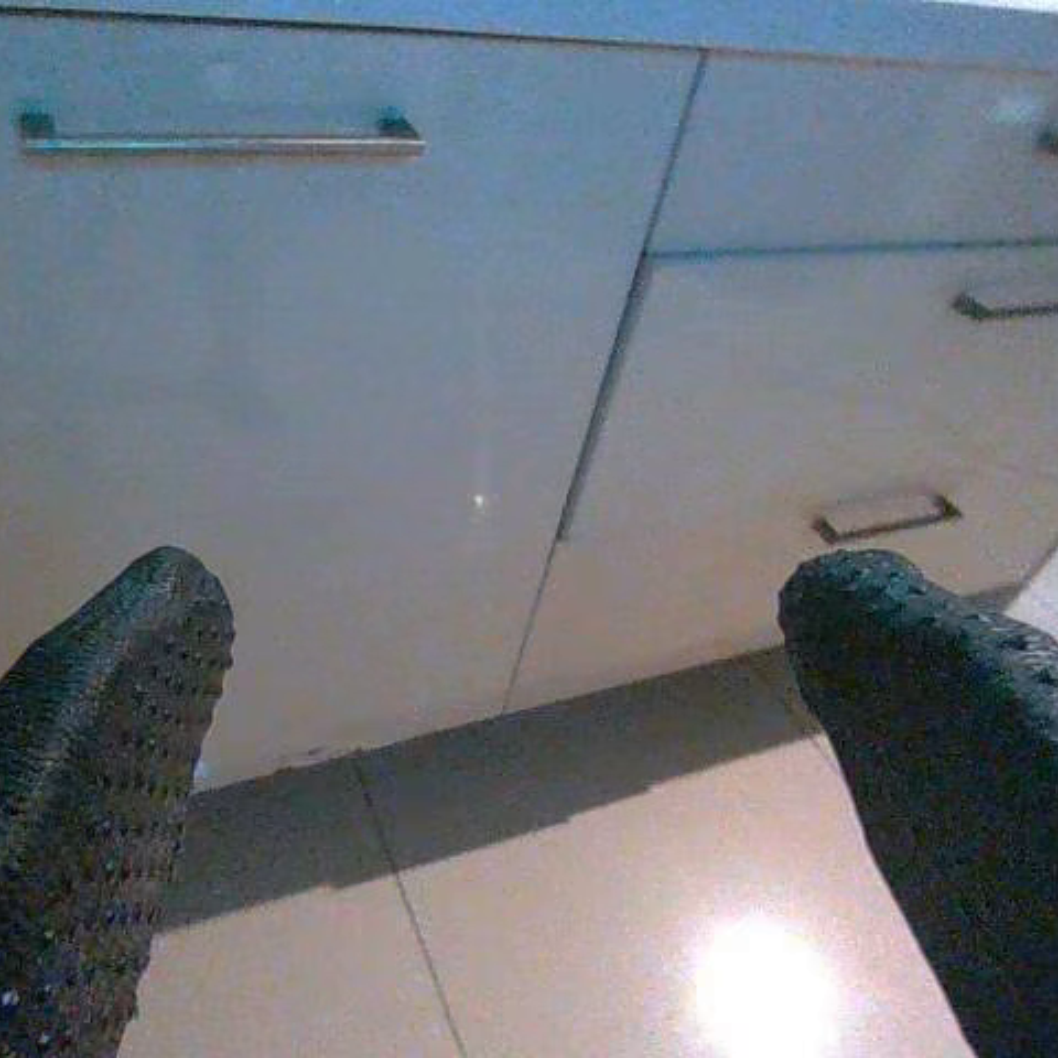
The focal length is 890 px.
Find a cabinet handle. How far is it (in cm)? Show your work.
Position in the image: (395, 142)
Endpoints: (20, 136), (422, 136)
Span in the image = 422 − 20 = 402 px
Actual span ≈ 19.3 cm
Depth = focal length × actual span ÷ span in the image = 890 × 19.3 ÷ 402 = 42.7 cm
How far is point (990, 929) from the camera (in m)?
0.07
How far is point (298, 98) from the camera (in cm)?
43.8
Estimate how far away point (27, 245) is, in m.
0.44
